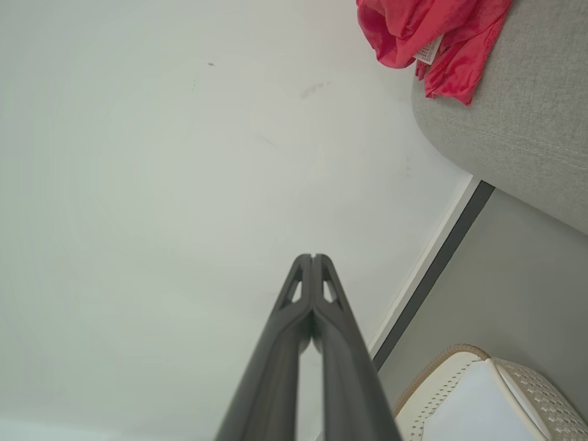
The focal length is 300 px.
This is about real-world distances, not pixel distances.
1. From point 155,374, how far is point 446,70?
about 89.0 cm
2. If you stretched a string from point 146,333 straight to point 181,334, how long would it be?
about 8.1 cm
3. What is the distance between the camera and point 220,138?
about 54.6 cm
